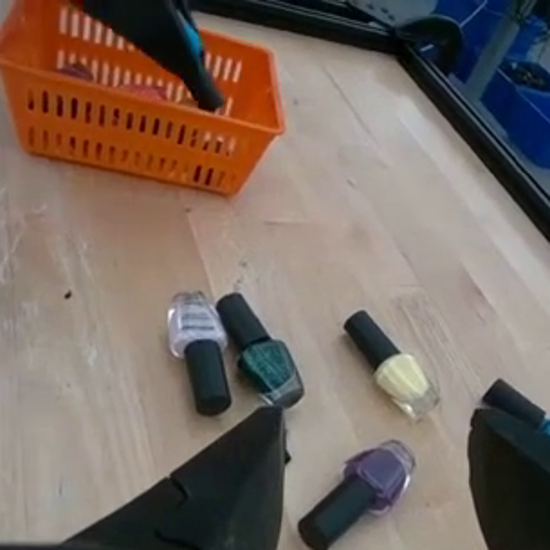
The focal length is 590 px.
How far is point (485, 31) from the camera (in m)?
2.920
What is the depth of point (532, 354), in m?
0.365
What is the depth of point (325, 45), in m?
0.599
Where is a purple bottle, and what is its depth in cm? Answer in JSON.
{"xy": [375, 475], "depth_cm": 24.1}
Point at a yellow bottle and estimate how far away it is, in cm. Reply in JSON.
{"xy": [404, 381], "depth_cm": 28.7}
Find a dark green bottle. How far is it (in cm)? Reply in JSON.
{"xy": [267, 366], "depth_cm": 26.1}
